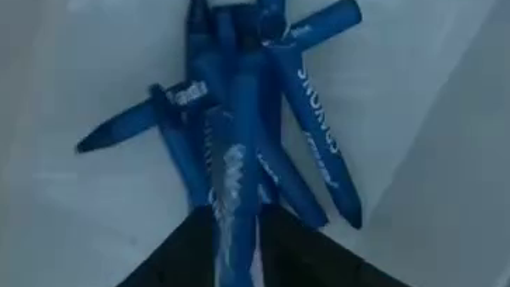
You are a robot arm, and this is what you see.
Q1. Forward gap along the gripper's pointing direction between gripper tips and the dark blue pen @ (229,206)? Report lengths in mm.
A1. 7 millimeters

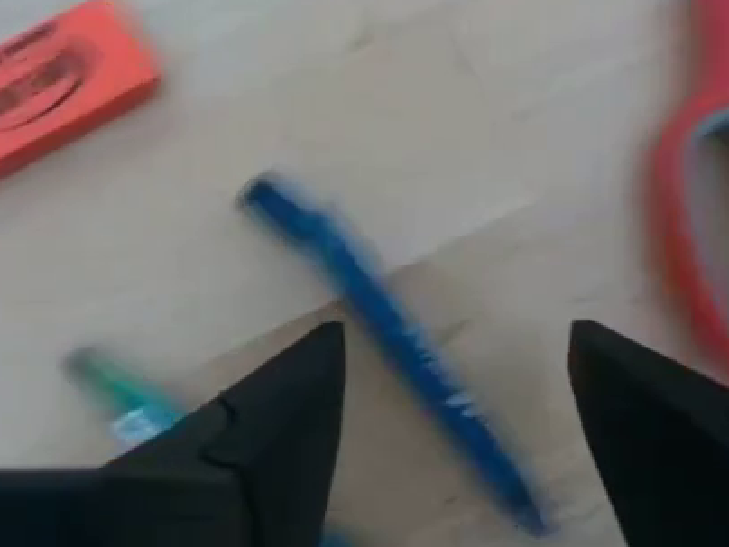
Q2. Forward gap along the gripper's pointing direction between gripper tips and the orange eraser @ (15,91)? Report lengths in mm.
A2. 9 millimeters

